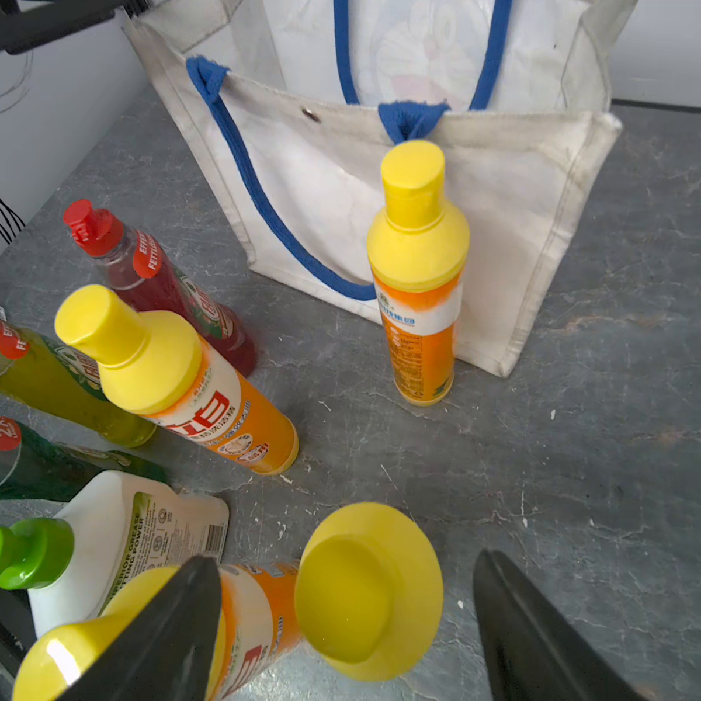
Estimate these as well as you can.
Identify whether the yellow squat bottle at [417, 242] is left or right of the gripper in the image.

Right

In the wrist camera image, what side-to-side and up-down translation aligns the tool tip with the shopping bag at [281, 115] in centimeters? Roughly is fine.

Left by 4 cm, then up by 10 cm

I'm aiming for the red squat bottle at [141, 273]: left or right from here?

Left

How far is the red sticker at [1, 429] from the end of the gripper fingers in centimeters? Roughly is fine.

27 cm

How much farther forward along the tool axis is the yellow squat bottle at [417, 242] than the fingertips in centimeters? Roughly is fine.

13 cm

In gripper-forward terms, how far away is the shopping bag at [281, 115] from the tips in centimeters? Roughly is fine.

22 cm

remaining fingertip advance to the red squat bottle at [141, 273] in centimeters? Roughly is fine.

21 cm

